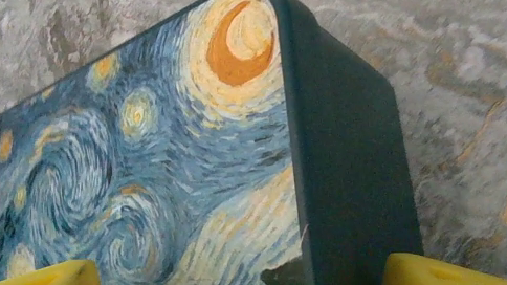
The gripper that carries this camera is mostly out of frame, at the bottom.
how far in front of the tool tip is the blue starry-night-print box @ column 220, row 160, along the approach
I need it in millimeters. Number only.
10

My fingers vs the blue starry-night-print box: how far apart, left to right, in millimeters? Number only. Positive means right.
-5

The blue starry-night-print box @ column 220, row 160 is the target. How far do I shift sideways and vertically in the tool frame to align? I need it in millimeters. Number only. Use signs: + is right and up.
-5, 25

